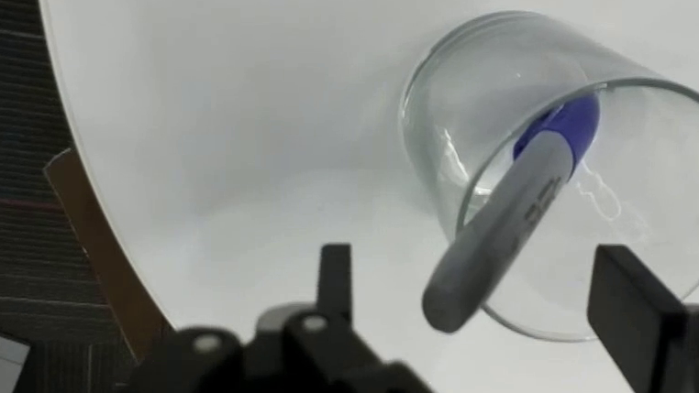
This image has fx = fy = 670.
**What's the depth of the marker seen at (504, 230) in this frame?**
Approx. 183 mm.

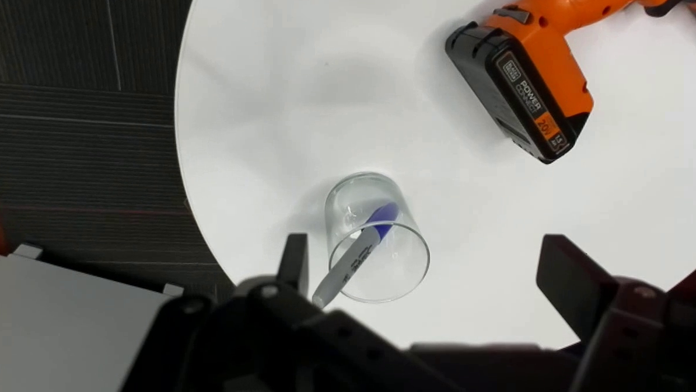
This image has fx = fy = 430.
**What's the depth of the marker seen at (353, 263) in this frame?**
Approx. 348 mm.

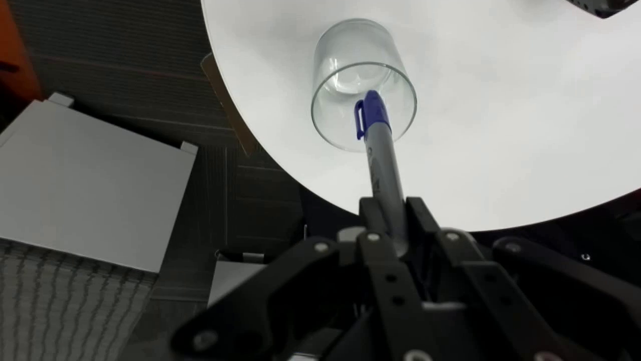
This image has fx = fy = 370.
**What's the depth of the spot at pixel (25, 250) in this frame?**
Approx. 878 mm.

